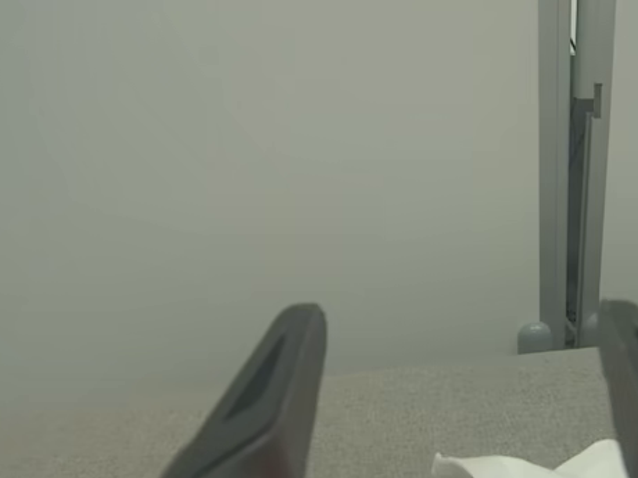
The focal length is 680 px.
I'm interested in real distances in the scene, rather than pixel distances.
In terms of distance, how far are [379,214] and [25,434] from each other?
375 mm

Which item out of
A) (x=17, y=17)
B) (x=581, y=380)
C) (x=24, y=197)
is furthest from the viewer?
(x=24, y=197)

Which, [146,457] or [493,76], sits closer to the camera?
[146,457]

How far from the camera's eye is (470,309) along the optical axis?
74.3 cm

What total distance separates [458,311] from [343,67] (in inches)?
11.31

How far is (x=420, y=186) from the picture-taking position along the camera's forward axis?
2.293 feet

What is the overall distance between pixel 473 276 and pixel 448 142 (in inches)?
5.99

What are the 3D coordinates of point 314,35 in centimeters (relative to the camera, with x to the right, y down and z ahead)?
(-0.2, -18.9, 66.0)

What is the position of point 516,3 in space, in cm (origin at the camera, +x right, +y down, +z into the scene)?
(18.3, -22.1, 62.2)

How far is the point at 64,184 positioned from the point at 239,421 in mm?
711

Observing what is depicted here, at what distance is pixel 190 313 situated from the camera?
0.787m

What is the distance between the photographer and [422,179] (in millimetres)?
696

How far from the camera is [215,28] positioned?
26.40 inches

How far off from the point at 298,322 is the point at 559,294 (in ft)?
2.254

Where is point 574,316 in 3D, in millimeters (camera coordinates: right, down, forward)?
(296, 91, 753)

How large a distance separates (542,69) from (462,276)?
0.764 ft

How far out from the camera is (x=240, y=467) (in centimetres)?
7.6

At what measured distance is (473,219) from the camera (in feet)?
2.309

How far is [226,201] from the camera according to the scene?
2.405 ft

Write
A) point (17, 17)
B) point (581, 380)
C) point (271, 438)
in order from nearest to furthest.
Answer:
point (271, 438) → point (581, 380) → point (17, 17)

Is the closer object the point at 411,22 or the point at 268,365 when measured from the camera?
the point at 268,365

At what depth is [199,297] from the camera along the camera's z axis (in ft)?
2.552

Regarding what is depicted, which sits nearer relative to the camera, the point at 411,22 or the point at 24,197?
the point at 411,22
